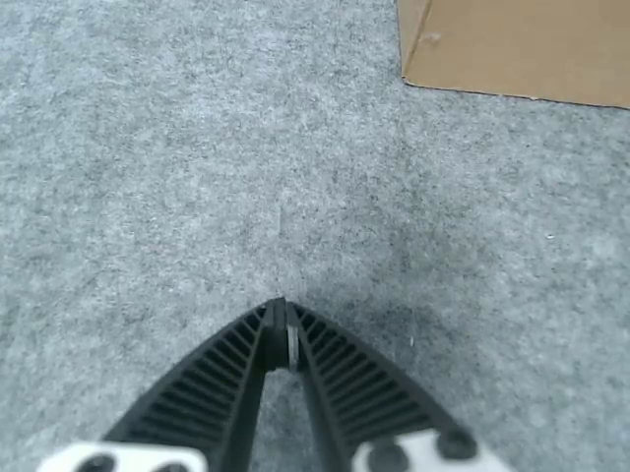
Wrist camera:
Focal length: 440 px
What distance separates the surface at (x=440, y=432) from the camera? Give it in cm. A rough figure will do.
8
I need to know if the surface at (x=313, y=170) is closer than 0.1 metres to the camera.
No
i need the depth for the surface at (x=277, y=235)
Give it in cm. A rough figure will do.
18
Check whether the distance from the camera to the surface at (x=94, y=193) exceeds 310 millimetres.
No
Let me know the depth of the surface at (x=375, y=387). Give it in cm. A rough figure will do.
9
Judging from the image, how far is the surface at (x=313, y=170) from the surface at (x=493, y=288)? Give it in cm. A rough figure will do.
9
